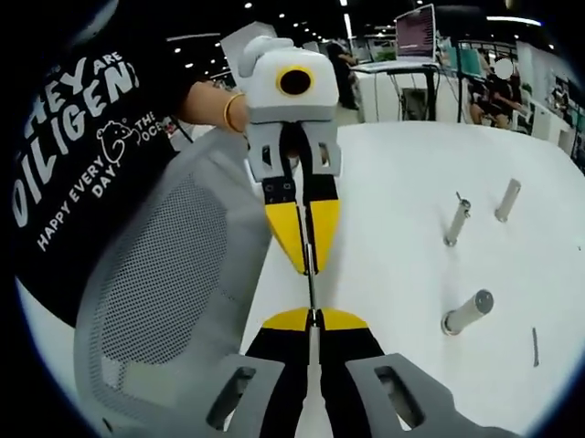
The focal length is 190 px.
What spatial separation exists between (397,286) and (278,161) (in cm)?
16.4

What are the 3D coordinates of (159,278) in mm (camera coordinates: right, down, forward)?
(-180, 69, 183)

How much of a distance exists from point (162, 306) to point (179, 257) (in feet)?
0.23

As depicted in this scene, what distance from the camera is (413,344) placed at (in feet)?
0.43

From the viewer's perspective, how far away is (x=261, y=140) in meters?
0.14

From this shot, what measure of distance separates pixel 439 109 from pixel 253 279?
2.20m

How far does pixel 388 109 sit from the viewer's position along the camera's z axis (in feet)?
5.17

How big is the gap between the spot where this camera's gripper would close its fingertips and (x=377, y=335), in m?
0.08

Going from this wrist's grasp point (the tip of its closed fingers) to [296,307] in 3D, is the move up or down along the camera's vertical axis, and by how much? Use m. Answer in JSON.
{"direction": "down", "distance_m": 0.027}

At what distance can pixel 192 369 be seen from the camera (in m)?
0.17

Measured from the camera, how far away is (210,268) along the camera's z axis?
9.64 inches

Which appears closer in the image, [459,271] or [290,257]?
[290,257]

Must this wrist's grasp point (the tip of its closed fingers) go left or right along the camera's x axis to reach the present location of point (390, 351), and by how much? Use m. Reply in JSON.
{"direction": "right", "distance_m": 0.073}

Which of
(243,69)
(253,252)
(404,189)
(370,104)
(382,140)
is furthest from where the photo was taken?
(370,104)

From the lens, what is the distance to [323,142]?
14.8 centimetres

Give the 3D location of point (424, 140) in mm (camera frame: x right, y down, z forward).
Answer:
(274, -190, 353)

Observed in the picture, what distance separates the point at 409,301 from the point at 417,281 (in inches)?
0.95

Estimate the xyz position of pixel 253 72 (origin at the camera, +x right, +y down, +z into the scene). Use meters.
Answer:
(-0.037, -0.110, 0.106)

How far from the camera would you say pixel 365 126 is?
0.46 metres

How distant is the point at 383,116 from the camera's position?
1.67m

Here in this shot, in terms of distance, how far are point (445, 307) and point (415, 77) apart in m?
2.05

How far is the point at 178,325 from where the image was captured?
185mm

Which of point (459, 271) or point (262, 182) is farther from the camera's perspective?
point (459, 271)

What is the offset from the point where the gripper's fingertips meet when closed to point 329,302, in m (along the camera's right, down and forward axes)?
(0.021, 0.020, 0.060)

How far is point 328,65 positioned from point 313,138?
6.3cm

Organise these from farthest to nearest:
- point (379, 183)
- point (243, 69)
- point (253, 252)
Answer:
point (253, 252) > point (379, 183) > point (243, 69)

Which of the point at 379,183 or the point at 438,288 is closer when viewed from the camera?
the point at 438,288
